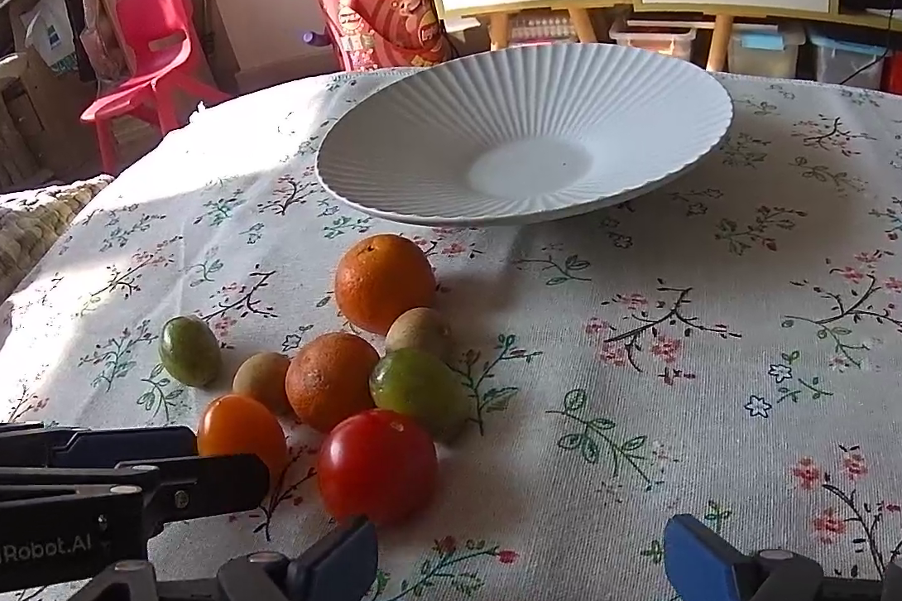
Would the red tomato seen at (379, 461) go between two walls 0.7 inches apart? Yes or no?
No

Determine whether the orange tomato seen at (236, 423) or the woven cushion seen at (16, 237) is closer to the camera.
The orange tomato is in front.

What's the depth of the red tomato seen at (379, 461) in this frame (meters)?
It's about 0.172 meters away.

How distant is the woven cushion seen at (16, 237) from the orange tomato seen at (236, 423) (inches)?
Roughly 15.7 inches in a straight line.

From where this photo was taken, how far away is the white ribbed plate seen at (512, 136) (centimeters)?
It's 34.0 centimeters away.

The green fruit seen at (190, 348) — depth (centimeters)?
Depth: 23.8 centimeters.

